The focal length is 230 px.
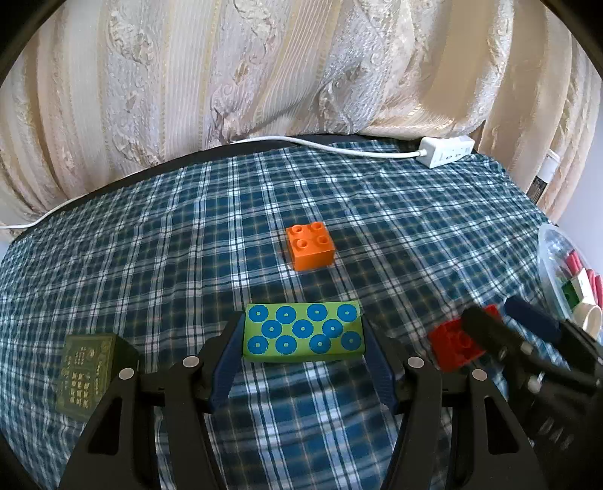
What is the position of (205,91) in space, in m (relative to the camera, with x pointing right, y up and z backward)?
(-0.134, 0.227, -0.243)

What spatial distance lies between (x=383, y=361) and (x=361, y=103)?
0.321 m

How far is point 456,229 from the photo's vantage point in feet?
0.718

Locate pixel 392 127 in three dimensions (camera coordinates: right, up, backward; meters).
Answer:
(0.148, 0.209, -0.319)

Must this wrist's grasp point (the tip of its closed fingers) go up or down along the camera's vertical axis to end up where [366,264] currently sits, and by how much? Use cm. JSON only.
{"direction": "up", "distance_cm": 2.7}

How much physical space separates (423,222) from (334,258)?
0.114 m

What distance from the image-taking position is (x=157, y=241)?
7.91 inches

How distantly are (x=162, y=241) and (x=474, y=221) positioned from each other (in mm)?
356

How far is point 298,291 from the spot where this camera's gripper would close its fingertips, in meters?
0.041

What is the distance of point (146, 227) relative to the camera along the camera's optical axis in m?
0.213

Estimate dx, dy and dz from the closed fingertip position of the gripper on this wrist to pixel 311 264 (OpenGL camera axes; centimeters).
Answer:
(0.7, 2.8, -4.8)

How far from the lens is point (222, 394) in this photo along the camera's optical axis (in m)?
0.073

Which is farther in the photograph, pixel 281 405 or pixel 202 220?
pixel 202 220

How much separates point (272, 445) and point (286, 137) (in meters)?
0.385

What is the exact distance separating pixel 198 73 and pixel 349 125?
0.779ft

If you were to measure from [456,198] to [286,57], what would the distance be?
295 millimetres

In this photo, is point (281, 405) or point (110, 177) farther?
point (110, 177)

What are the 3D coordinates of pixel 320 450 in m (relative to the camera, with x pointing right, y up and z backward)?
(0.011, -0.113, -0.098)

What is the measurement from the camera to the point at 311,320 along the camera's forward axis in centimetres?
11.2

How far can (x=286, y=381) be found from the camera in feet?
0.416

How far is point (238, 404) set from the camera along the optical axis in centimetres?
11.5

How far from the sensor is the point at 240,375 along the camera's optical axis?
12.8cm

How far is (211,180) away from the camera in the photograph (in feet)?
0.883

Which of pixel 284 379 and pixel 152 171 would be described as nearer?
pixel 284 379

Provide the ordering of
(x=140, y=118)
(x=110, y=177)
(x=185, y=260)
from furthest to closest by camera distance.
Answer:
(x=110, y=177)
(x=140, y=118)
(x=185, y=260)

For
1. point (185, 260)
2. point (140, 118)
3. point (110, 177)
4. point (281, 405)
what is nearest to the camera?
point (281, 405)

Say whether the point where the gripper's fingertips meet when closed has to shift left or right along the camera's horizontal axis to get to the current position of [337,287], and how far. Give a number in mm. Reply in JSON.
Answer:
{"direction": "right", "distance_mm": 27}
